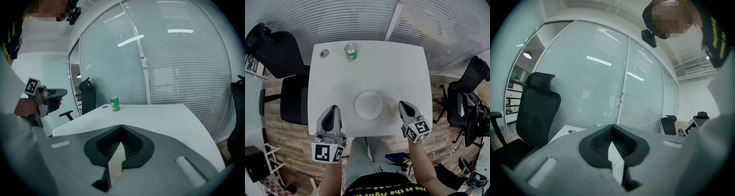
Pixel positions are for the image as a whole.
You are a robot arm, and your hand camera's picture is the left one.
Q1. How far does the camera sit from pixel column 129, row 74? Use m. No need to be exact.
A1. Around 0.55m.

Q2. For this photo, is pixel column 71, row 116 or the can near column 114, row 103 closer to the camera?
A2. the can near column 114, row 103

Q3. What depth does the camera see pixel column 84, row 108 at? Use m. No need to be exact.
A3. Looks like 0.84m.

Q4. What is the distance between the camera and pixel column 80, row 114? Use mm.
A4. It's roughly 1679mm from the lens.

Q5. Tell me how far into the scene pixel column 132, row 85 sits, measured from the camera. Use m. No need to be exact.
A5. The depth is 0.57m.

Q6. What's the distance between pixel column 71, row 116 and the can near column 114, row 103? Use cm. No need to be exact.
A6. About 189cm.

